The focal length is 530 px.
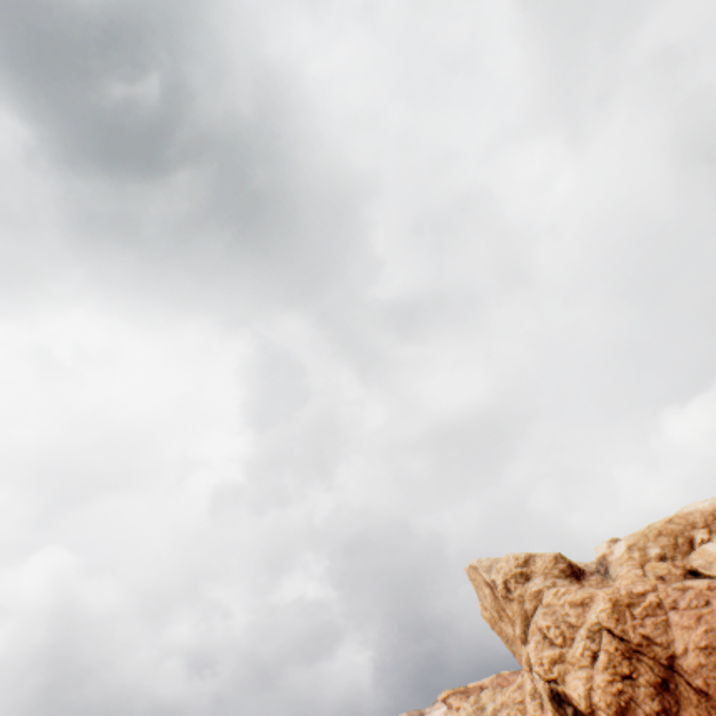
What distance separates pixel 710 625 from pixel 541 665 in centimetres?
1462

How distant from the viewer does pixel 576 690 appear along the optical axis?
4613 centimetres

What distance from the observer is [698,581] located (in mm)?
48255

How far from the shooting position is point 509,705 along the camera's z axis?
68117 millimetres

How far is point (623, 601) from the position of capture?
1873 inches

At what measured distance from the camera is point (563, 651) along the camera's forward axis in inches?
1934

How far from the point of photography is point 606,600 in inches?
1878

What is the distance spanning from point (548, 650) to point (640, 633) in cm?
863

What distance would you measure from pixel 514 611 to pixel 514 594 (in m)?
1.71

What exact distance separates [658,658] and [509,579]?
17622mm

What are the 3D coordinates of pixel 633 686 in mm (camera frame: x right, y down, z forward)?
(22856, 27542, 44024)

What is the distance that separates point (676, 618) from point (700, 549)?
13.1 m

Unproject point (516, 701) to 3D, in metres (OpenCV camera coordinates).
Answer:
(20.31, 44.42, 67.42)

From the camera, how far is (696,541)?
191 ft

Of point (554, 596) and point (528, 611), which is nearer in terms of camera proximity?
point (554, 596)

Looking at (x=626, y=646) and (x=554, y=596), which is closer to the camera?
(x=626, y=646)

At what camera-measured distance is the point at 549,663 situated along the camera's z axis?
49.0 meters

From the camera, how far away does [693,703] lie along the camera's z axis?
139 ft

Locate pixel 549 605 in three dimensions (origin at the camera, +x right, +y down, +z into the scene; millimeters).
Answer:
(19349, 25213, 53551)

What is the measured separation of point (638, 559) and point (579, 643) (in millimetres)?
15494

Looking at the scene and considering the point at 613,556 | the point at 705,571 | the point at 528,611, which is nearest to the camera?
the point at 705,571

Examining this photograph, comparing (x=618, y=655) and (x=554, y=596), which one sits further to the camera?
(x=554, y=596)

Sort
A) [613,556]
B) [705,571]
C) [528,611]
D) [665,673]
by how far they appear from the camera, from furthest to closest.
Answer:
[613,556], [528,611], [705,571], [665,673]
